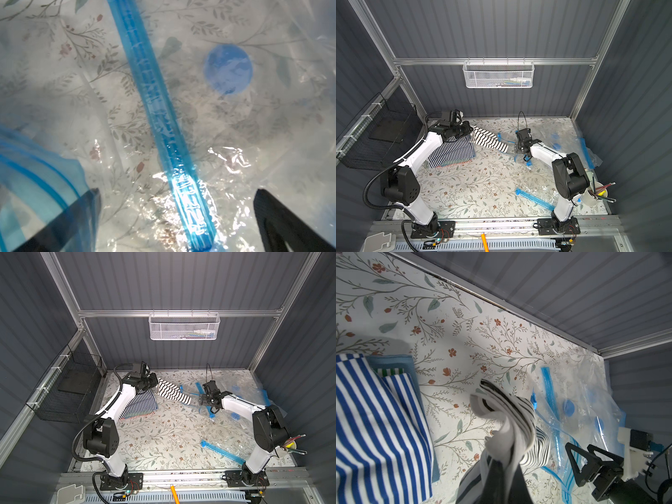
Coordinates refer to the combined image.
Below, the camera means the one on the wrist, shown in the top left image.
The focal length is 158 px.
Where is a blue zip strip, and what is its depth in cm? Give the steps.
Pixel: (153, 102)
Edge pixels: (148, 120), (174, 112)
Size in the image = sqrt((174 - 148)^2 + (120 - 112)^2) = 27 px
Real size ≈ 2.9 cm
Depth = focal length * real size / size in the image = 158 * 2.9 / 27 = 17.0 cm
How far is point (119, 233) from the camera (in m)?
0.153
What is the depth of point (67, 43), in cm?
18.2
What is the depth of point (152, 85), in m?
0.176
